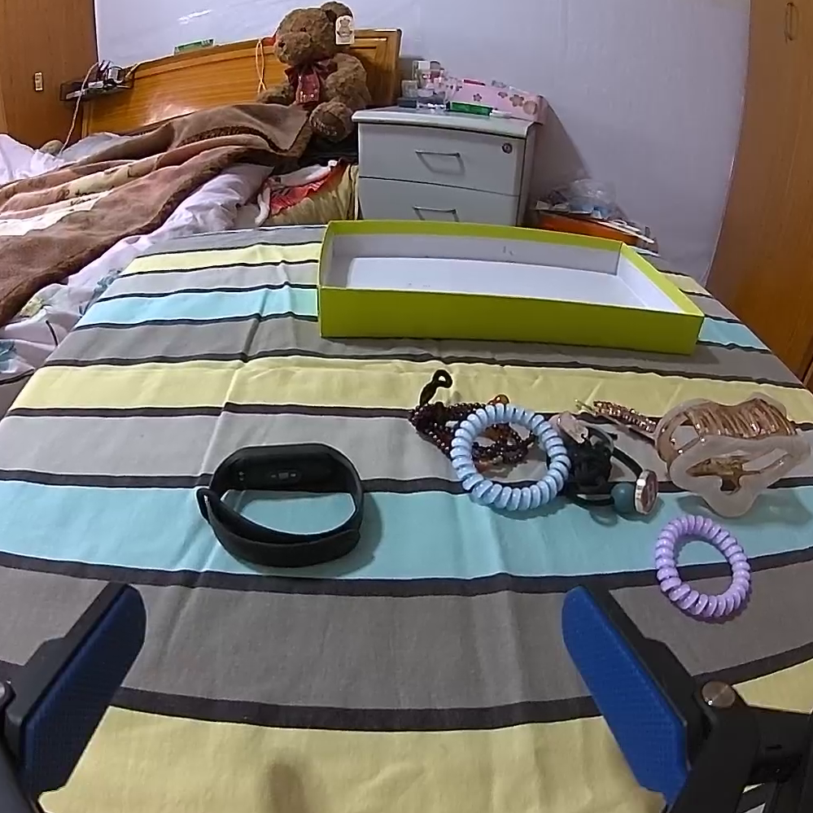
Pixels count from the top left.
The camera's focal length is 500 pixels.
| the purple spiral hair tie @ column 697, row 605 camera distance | 15.5 cm |
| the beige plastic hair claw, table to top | 4.4 cm |
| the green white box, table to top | 3.4 cm |
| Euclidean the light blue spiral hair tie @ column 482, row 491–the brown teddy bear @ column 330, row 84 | 125.3 cm |
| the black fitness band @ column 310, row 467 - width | 6.6 cm |
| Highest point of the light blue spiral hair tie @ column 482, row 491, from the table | 1.9 cm |
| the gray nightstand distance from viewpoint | 101.4 cm |
